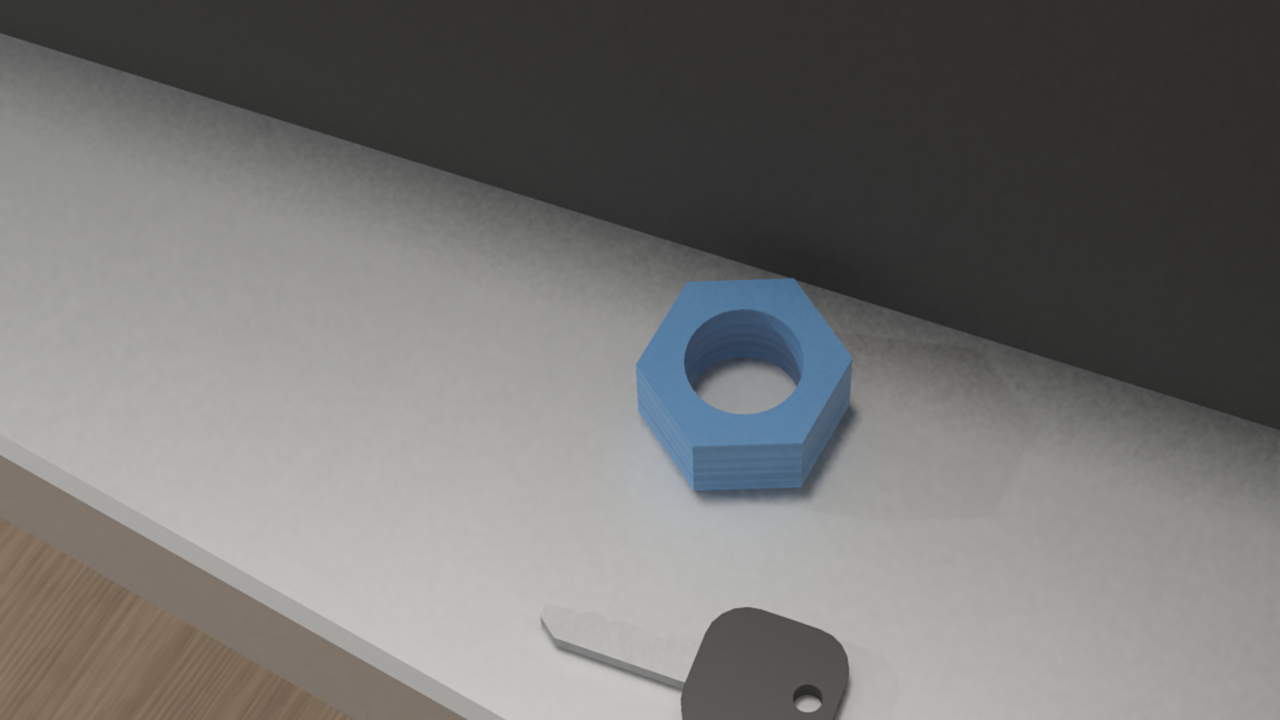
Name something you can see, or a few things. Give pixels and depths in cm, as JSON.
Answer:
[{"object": "nut", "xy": [736, 332], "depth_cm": 46.9}]

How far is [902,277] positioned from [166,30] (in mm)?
112

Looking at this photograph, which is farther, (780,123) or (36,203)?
(36,203)

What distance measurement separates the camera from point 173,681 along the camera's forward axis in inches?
57.48

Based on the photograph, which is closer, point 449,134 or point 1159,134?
point 1159,134

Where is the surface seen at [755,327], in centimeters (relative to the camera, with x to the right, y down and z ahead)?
(1.6, -0.5, 46.7)

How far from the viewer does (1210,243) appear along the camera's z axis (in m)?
0.434

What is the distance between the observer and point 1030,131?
427 millimetres

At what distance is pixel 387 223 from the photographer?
0.487m

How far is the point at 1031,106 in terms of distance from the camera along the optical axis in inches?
16.61

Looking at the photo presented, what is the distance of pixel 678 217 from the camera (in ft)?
1.568

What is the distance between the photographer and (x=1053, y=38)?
0.408 meters

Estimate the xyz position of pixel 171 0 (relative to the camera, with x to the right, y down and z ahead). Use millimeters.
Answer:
(-67, -51, 478)

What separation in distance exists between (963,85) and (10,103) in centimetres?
15.4

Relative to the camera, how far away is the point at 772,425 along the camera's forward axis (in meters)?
0.454

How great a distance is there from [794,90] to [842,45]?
1.5cm

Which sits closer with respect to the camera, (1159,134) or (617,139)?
(1159,134)

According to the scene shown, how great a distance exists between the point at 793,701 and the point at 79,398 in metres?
0.110
